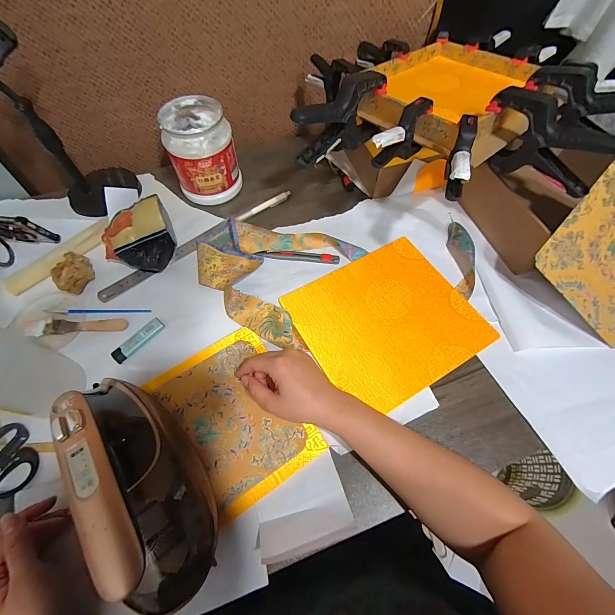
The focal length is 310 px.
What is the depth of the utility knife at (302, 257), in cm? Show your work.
Opposite edges: (255, 253), (340, 260)
Real size across the view ≈ 14.0 cm
Size in the image = √((340 - 255)² + (260 - 253)²) = 85 px
Depth = focal length · real size / size in the image = 310 · 14.0 / 85 = 51.1 cm
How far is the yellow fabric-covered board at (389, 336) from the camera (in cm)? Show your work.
Opposite edges: (321, 368), (448, 282)
Real size across the view ≈ 23.1 cm
Size in the image = √((448 - 321)² + (368 - 282)²) = 153 px
Depth = focal length · real size / size in the image = 310 · 23.1 / 153 = 46.8 cm
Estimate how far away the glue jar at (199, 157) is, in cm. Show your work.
Opposite edges: (187, 95), (212, 206)
Real size across the view ≈ 20.0 cm
Size in the image = √((212 - 187)² + (206 - 95)²) = 114 px
Depth = focal length · real size / size in the image = 310 · 20.0 / 114 = 54.4 cm
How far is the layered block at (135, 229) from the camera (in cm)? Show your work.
Opposite edges: (154, 194), (154, 273)
Real size across the view ≈ 12.5 cm
Size in the image = 273 - 194 = 79 px
Depth = focal length · real size / size in the image = 310 · 12.5 / 79 = 49.1 cm
